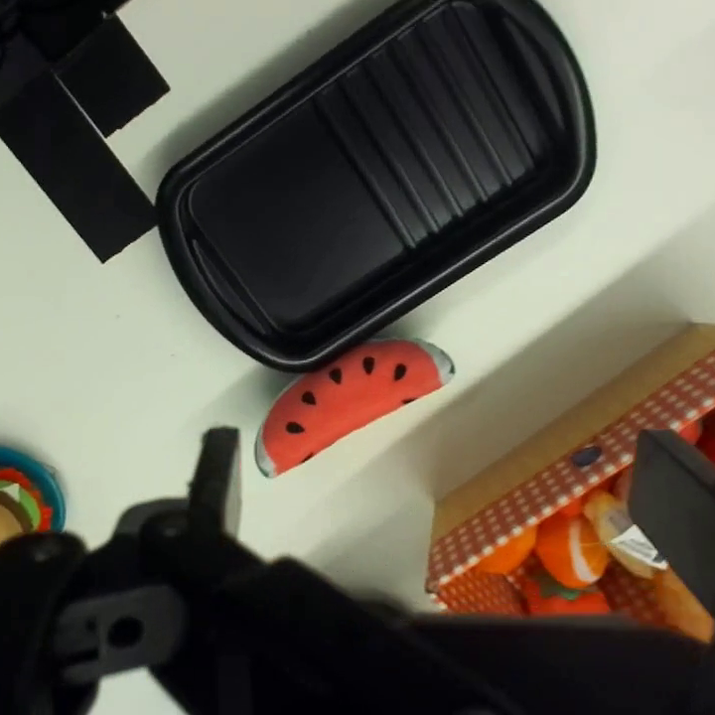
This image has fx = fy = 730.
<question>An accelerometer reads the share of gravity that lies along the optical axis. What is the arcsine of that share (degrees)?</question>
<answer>68</answer>
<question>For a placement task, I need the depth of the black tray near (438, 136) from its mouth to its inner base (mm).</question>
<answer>27</answer>
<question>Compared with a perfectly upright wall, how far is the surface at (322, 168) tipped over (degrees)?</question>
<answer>88</answer>
